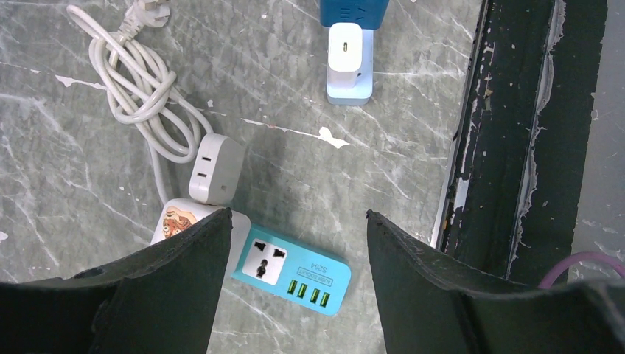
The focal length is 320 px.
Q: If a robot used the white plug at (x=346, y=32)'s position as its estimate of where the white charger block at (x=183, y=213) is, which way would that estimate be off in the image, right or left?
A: Right
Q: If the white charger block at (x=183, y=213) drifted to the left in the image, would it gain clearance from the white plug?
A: Yes
